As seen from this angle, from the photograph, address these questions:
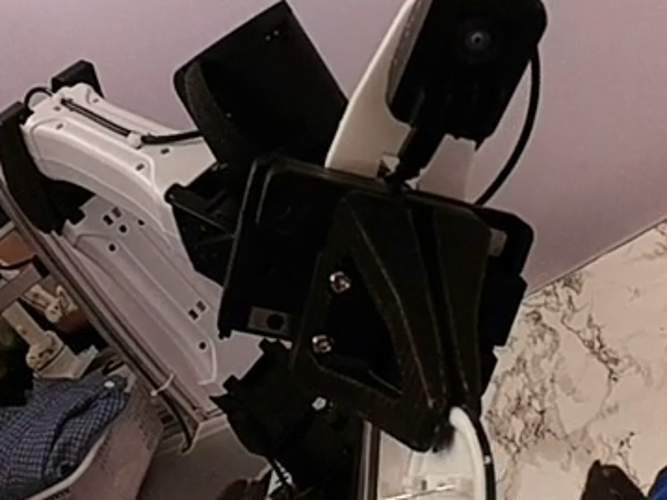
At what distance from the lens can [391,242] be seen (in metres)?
0.178

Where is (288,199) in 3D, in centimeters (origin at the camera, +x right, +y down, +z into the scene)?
(-1.4, -1.5, 19.7)

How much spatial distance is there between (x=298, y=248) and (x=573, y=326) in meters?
0.440

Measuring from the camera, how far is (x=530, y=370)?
0.560m

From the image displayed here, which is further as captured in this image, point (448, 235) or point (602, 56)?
point (602, 56)

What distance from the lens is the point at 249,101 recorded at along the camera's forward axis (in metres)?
0.263

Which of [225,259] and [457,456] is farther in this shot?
[225,259]

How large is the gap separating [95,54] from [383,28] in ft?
1.071

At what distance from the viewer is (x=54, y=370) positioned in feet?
4.267

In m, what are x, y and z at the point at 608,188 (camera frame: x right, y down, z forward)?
(0.312, -0.067, 0.679)

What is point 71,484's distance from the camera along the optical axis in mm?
689

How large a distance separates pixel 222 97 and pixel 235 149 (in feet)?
0.082

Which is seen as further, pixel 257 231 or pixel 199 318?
pixel 199 318

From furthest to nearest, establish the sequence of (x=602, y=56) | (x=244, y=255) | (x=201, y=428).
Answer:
(x=201, y=428) > (x=602, y=56) > (x=244, y=255)

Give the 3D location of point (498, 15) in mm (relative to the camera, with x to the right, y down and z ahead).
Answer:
(45, -65, 165)

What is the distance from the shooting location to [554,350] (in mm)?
561

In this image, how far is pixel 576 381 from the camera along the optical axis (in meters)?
0.507

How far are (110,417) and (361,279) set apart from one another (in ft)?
2.196

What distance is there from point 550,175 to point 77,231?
1.614 feet

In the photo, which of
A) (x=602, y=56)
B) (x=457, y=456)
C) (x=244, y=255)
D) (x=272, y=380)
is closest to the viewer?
(x=457, y=456)

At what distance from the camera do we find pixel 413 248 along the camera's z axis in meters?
0.177

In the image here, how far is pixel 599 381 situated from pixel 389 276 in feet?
1.298

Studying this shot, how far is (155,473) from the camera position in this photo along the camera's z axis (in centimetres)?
81.3
